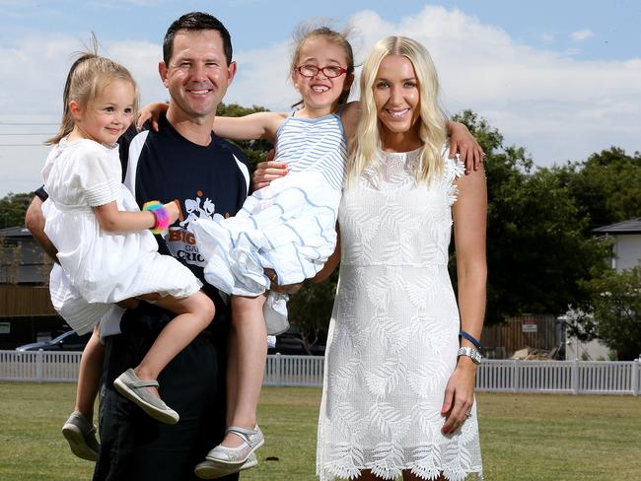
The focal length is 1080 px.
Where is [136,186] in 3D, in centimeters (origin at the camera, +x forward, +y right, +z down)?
(404, -69, -20)

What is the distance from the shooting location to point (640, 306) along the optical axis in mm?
36312

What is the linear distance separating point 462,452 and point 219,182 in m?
1.47

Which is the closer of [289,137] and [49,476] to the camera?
[289,137]

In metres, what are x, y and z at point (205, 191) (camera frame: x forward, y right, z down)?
(4.04, -0.43, -0.18)

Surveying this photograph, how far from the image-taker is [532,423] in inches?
797

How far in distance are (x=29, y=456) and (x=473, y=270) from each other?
9.64 meters

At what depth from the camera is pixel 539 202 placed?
4116cm

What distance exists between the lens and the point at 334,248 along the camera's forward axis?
433cm

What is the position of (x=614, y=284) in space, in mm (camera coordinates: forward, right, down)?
(36906, 10040, 1497)

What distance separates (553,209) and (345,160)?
38.2 metres

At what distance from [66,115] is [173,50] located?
477 mm

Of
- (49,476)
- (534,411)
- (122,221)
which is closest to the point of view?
(122,221)

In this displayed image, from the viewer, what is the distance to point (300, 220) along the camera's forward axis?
404cm

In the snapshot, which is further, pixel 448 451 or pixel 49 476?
pixel 49 476

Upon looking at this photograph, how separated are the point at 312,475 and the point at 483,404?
15078mm

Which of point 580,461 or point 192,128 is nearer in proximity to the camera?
point 192,128

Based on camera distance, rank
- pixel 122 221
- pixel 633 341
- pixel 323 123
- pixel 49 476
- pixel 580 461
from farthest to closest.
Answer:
pixel 633 341, pixel 580 461, pixel 49 476, pixel 323 123, pixel 122 221

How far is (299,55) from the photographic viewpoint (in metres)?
4.68

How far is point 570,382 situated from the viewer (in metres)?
31.5

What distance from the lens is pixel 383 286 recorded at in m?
4.33

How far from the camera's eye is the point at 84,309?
409 cm

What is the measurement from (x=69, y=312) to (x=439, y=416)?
1502 mm
